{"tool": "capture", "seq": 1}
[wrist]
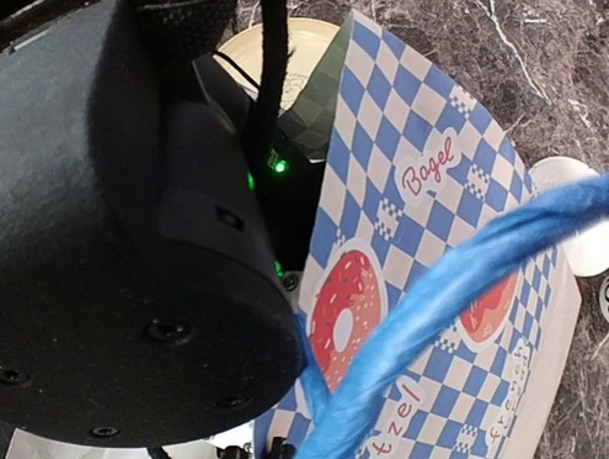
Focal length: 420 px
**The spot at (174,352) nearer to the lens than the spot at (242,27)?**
yes

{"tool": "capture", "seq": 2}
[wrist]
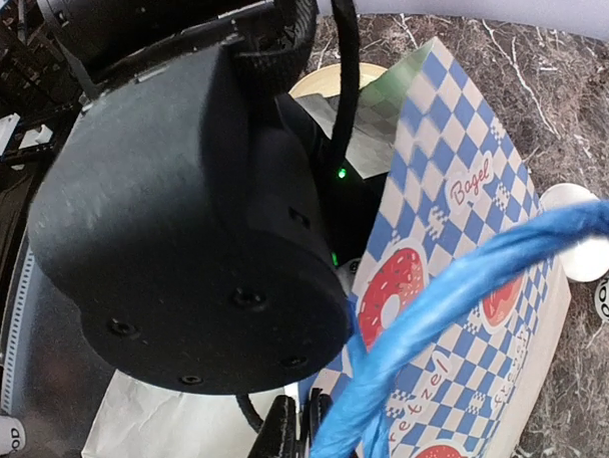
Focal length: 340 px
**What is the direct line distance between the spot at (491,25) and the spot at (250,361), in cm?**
70.7 cm

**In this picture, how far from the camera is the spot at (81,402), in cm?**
39.4 cm

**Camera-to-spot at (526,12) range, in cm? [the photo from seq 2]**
51.2 cm

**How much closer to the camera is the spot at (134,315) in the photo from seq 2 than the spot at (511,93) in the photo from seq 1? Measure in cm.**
40.5 cm

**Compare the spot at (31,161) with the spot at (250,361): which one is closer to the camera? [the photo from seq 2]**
the spot at (250,361)

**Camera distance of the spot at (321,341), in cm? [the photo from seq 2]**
6.6 cm

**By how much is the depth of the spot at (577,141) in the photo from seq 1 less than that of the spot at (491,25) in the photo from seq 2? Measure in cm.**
7.7 cm

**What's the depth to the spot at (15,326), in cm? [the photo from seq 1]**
3.7 cm

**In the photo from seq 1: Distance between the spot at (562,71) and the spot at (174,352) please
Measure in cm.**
60.0 cm

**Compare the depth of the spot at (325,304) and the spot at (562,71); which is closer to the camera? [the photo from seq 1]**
the spot at (325,304)

